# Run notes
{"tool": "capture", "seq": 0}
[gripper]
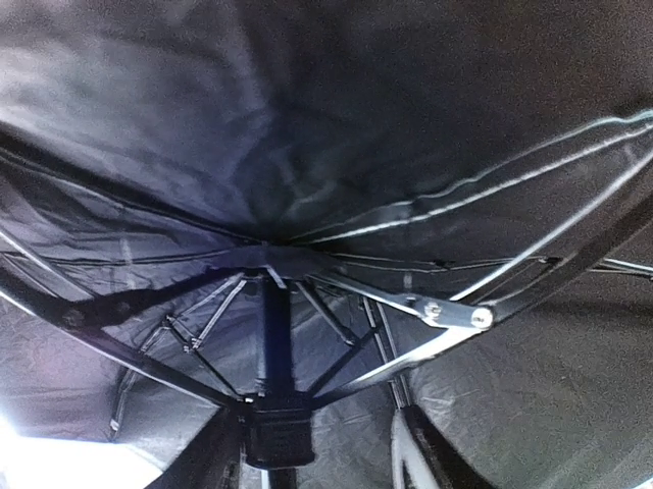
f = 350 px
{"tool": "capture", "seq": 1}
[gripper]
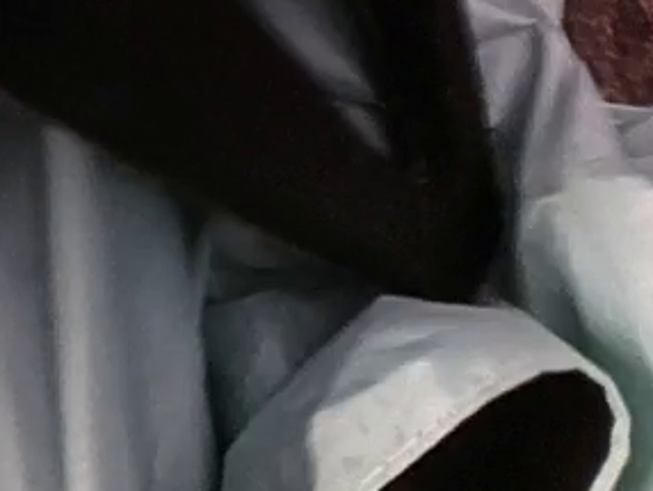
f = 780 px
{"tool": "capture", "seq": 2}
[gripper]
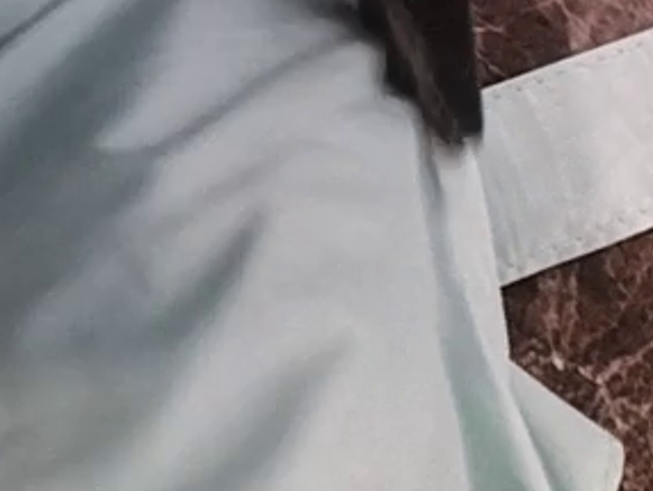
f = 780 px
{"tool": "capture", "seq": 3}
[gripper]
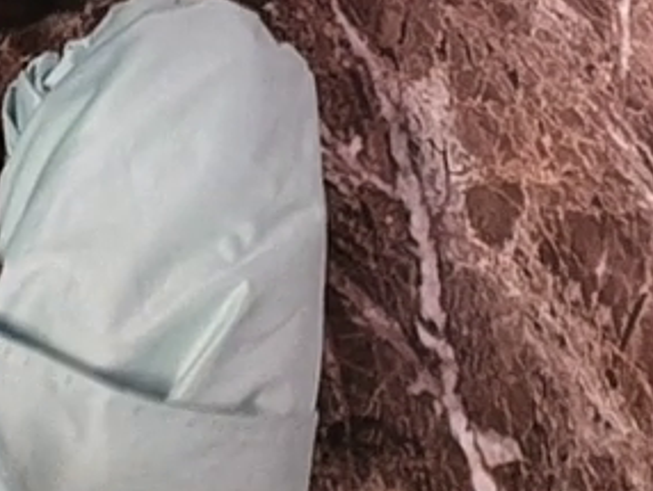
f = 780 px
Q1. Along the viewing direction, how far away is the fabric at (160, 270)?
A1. About 0.119 m.

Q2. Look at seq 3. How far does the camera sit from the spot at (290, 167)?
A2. Somewhere near 0.129 m.

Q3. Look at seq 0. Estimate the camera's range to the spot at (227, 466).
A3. Its depth is about 0.072 m.

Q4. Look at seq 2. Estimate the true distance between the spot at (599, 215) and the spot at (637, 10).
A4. The distance is about 0.036 m.

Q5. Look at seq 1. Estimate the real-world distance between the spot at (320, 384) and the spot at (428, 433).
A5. Somewhere around 0.013 m.

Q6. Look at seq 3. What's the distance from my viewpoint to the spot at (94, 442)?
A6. Somewhere near 0.117 m.

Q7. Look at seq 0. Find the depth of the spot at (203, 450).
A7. The depth is 0.067 m.

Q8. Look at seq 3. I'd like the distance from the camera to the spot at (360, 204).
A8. 0.192 m from the camera.

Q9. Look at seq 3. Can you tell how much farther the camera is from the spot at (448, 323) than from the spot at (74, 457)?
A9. 0.075 m farther.

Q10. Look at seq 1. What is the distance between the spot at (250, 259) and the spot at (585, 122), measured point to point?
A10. Estimated: 0.049 m.

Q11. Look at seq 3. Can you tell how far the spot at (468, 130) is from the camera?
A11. Approximately 0.197 m.

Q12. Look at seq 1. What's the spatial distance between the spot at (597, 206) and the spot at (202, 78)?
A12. Just about 0.051 m.

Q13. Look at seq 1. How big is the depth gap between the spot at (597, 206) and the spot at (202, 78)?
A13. About 0.028 m.

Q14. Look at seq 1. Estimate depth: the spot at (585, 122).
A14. 0.101 m, roughly.

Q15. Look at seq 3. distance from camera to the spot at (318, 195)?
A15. I'd say 0.134 m.

